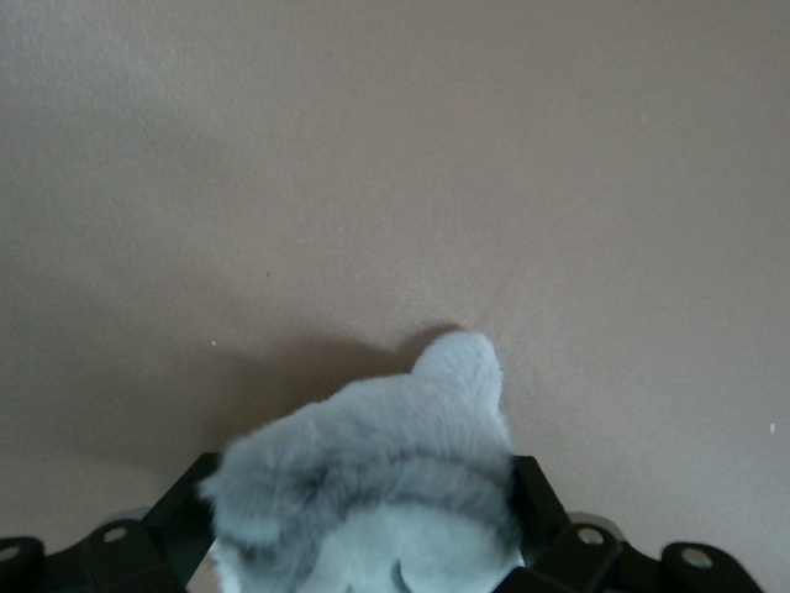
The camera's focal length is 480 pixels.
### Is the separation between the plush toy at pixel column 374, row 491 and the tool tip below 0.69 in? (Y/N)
N

